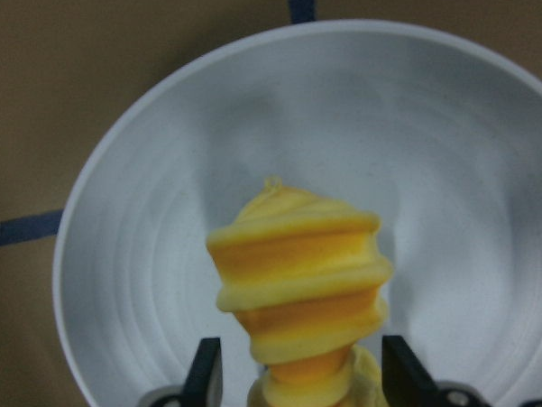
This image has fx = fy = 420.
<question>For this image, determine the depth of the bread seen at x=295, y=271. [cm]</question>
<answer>12.3 centimeters</answer>
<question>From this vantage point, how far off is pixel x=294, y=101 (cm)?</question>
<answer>14.6 centimeters</answer>
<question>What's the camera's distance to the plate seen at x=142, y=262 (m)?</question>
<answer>0.169 meters</answer>
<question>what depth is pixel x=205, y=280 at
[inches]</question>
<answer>6.8 inches</answer>
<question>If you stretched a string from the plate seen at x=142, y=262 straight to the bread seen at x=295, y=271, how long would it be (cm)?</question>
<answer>7.4 centimeters</answer>
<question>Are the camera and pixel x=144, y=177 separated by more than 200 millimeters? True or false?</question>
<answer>false</answer>
